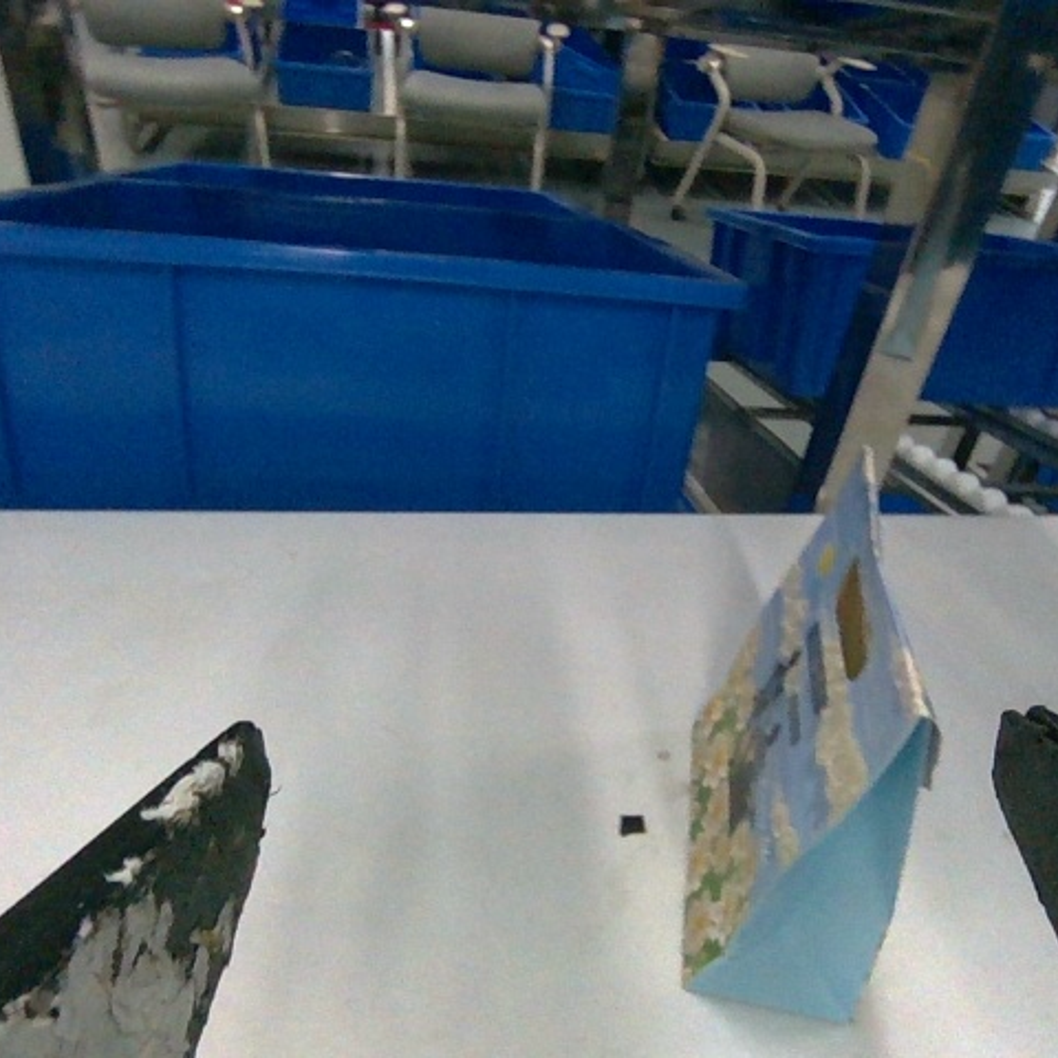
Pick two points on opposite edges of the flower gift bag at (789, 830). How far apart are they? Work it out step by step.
Physical size: about 16.6 cm
Edge pixels: (742, 1000), (876, 522)
Size in the image = sqrt((876 - 742)^2 + (1000 - 522)^2) = 496 px
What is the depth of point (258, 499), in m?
0.56
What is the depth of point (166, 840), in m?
0.08
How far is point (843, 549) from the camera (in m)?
0.30
